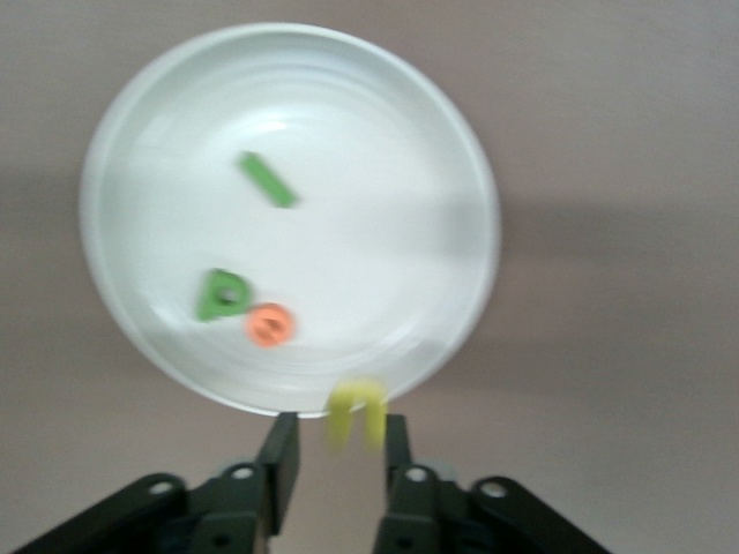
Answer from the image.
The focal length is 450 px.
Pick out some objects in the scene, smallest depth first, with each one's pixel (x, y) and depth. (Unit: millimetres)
green stick: [254, 166]; 225 mm
white plate: [319, 167]; 227 mm
green letter piece: [224, 293]; 251 mm
orange round piece: [267, 324]; 255 mm

